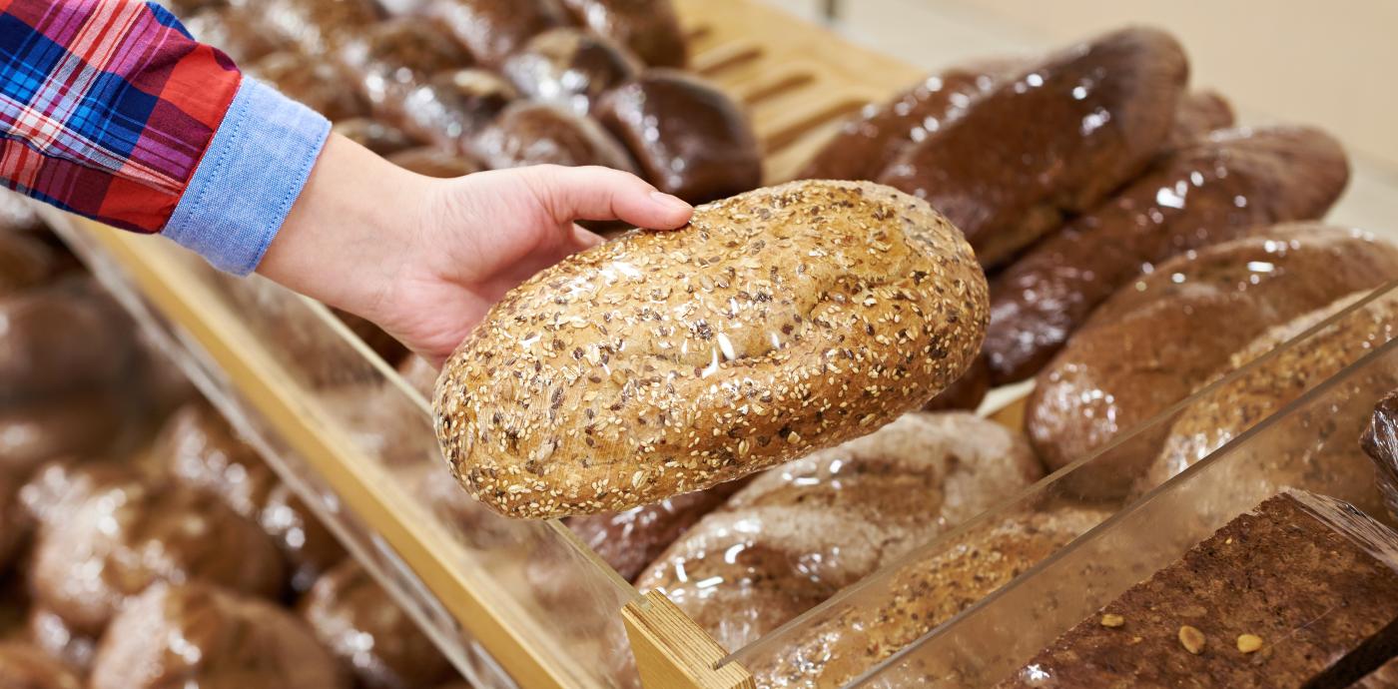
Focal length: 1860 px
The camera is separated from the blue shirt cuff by 77.0 centimetres.
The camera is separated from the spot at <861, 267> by 69.3 centimetres.
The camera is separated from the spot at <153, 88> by 74.4 centimetres.
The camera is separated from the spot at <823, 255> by 69.2 centimetres.
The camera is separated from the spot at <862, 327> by 68.3 centimetres.
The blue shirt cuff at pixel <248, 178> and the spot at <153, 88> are 5.3 centimetres apart.
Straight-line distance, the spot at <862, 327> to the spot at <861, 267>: 2.4 centimetres.
